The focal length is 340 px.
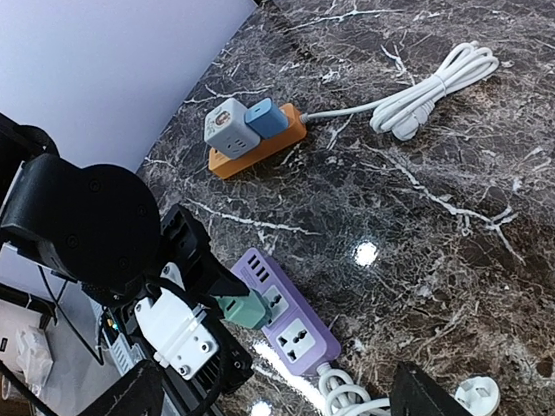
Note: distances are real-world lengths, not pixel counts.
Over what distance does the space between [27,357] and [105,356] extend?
0.313 meters

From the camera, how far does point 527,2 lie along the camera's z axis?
1.084 feet

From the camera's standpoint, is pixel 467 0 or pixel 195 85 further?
pixel 195 85

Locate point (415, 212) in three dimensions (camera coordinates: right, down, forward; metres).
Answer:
(0.140, 0.005, 0.329)

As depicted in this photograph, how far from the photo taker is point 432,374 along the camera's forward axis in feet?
0.832

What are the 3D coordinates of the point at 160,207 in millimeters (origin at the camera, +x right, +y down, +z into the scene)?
(-220, -1, 621)

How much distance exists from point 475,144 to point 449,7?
0.257 m

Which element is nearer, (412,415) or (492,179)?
(412,415)

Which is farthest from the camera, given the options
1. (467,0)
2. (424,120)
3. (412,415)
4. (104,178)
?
(467,0)

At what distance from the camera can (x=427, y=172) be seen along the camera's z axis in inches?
13.36

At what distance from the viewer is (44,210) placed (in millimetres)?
118

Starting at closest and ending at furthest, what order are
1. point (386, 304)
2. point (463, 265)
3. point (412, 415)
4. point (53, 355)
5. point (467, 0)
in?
point (412, 415) → point (463, 265) → point (386, 304) → point (467, 0) → point (53, 355)

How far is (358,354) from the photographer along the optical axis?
30.1 centimetres

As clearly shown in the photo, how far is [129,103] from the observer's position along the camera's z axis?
2.399 feet

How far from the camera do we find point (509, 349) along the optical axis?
8.78 inches

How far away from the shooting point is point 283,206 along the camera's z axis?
1.442 feet

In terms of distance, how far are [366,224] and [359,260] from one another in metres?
0.040

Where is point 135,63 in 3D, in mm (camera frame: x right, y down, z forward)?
(-330, -336, 705)

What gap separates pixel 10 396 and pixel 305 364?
31.50 inches

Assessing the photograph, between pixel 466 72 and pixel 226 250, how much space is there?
1.241 feet

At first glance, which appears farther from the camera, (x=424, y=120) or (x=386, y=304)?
(x=424, y=120)

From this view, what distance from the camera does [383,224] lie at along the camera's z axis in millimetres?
346

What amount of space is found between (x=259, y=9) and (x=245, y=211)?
1.940ft
